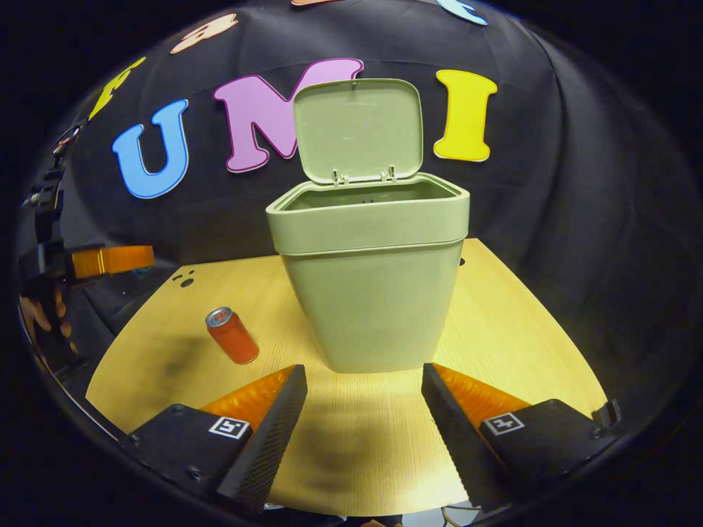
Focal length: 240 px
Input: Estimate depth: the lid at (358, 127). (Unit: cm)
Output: 30.1cm.
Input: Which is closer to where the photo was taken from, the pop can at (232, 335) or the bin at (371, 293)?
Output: The bin.
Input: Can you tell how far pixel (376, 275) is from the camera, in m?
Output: 0.219m.
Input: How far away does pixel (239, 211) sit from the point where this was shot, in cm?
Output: 59.9cm.
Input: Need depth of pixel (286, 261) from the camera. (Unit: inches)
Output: 8.8in.
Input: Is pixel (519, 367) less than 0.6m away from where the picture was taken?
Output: Yes.
